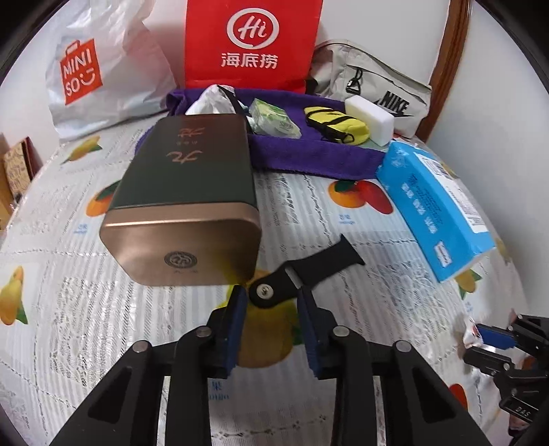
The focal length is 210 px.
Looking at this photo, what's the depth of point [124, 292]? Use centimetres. Its depth is about 11.3 centimetres.
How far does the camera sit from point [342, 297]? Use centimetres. It's roughly 13.7 centimetres from the lens.
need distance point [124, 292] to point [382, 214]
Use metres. Just about 0.242 metres.
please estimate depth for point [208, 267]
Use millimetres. It's roughly 110 millimetres from the lens.
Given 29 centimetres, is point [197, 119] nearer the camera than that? yes
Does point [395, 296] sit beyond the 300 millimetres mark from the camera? no
